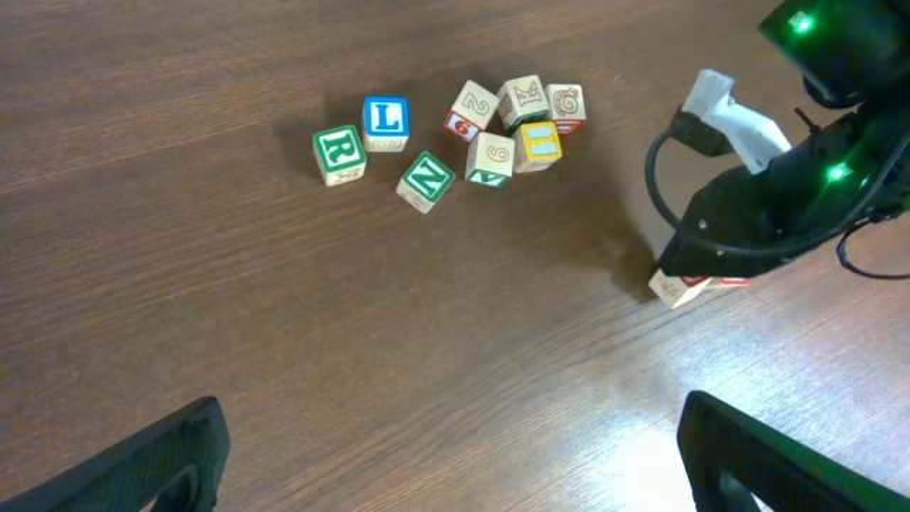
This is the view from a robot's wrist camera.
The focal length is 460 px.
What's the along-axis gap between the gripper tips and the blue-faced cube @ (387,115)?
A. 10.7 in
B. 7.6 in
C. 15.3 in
A.
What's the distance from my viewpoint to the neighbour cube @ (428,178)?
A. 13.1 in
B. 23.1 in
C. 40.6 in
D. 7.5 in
A.
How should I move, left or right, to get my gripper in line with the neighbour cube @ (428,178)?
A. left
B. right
A.
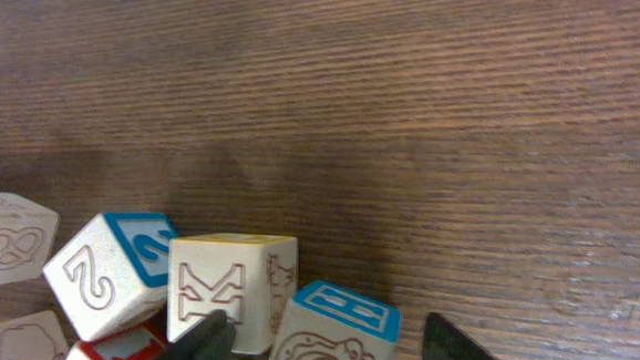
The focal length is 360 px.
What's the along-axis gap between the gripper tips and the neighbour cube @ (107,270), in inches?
0.8 in
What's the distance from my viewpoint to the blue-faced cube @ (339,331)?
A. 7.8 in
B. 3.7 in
B.
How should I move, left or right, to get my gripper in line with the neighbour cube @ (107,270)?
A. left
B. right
A.
